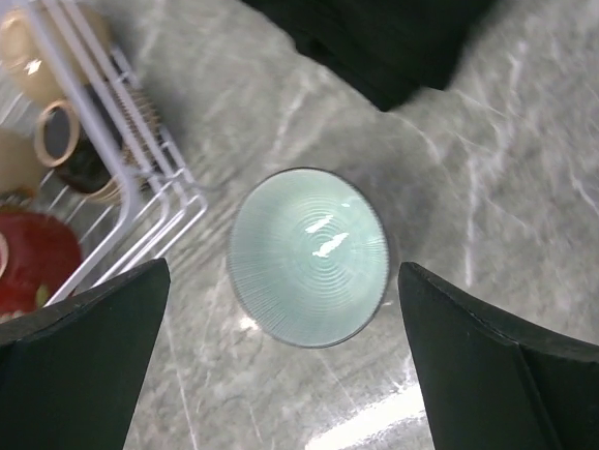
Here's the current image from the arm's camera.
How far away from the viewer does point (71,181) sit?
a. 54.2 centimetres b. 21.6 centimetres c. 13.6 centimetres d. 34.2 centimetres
d
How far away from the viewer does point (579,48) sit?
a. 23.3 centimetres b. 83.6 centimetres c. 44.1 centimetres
a
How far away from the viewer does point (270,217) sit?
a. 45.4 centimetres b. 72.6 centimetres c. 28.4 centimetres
c
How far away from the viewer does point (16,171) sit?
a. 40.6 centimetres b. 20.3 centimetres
a
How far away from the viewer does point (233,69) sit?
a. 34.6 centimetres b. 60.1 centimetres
a
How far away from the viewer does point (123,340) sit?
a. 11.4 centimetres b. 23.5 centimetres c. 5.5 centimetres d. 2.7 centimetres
a
